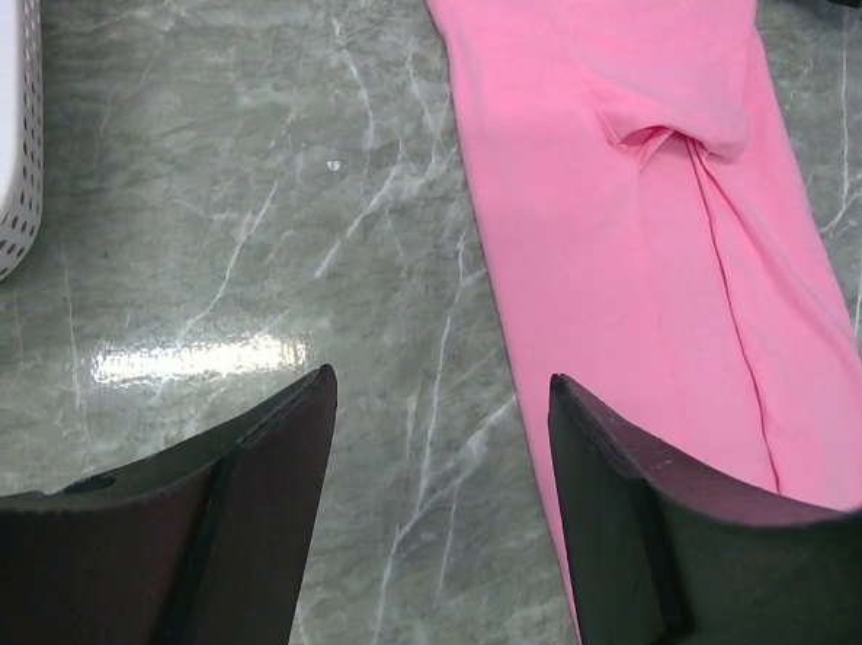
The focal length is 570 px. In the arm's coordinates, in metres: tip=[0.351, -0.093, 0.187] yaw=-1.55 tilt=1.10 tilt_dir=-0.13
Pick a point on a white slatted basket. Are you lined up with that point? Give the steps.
White slatted basket: at (23, 29)
Where the gripper would land, going straight down: (369, 409)
Gap right in the picture: about -0.152 m
Gap up in the picture: about 0.144 m
Picture right, in the arm's axes = (cos(yaw), sin(yaw)) = (cos(-1.55), sin(-1.55)) = (0.021, -1.000)
Picture up, in the arm's axes = (-sin(yaw), cos(yaw)) = (1.000, 0.021)
Move = gap right * picture right + gap up * picture up = -0.152 * (0.021, -1.000) + 0.144 * (1.000, 0.021) = (0.141, 0.155) m
Goal = tip + move = (0.351, -0.093) + (0.141, 0.155) = (0.492, 0.062) m
Distance to move = sqrt(0.141^2 + 0.155^2) = 0.210 m
Lined up (within 0.02 m)? 0.210 >= 0.02, so no
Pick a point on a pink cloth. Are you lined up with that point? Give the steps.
Pink cloth: at (660, 270)
Where the gripper would land, going straight down: (369, 409)
Gap right in the picture: about 0.182 m
Gap up in the picture: about 0.092 m
Picture right, in the arm's axes = (cos(yaw), sin(yaw)) = (cos(-1.55), sin(-1.55)) = (0.021, -1.000)
Picture up, in the arm's axes = (-sin(yaw), cos(yaw)) = (1.000, 0.021)
Move = gap right * picture right + gap up * picture up = 0.182 * (0.021, -1.000) + 0.092 * (1.000, 0.021) = (0.096, -0.180) m
Goal = tip + move = (0.351, -0.093) + (0.096, -0.180) = (0.447, -0.273) m
Distance to move = sqrt(0.096^2 + (-0.180)^2) = 0.204 m
Lined up (within 0.02 m)? 0.204 >= 0.02, so no
